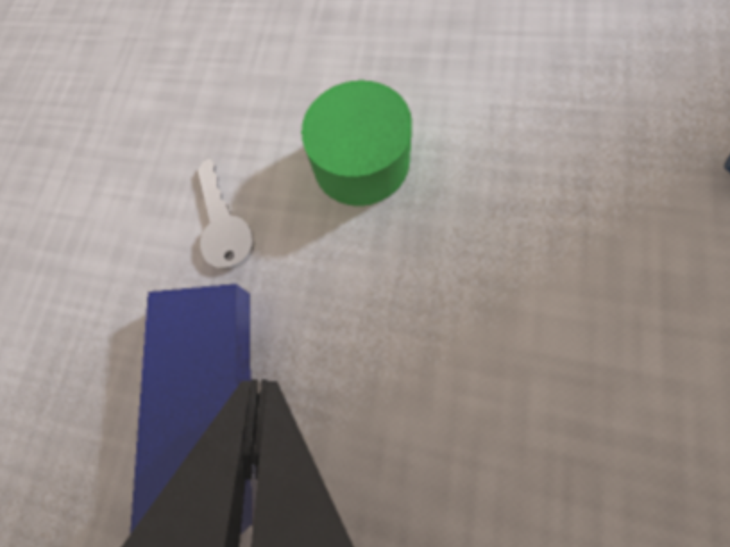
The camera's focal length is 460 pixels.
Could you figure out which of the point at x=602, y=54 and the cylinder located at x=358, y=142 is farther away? the point at x=602, y=54
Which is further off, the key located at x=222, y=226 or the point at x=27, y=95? the point at x=27, y=95
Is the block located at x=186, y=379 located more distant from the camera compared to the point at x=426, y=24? no
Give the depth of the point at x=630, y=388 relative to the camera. 14.7 cm
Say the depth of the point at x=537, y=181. 16.4 cm
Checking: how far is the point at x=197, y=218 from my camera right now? 16.7 cm
